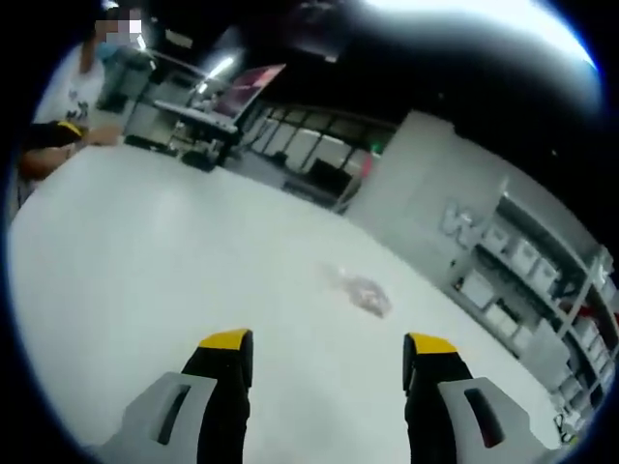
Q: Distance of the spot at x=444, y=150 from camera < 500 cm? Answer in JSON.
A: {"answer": true}
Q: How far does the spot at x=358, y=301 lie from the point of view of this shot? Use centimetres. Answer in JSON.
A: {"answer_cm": 30.1}
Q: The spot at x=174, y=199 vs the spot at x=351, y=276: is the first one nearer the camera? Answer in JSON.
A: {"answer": true}
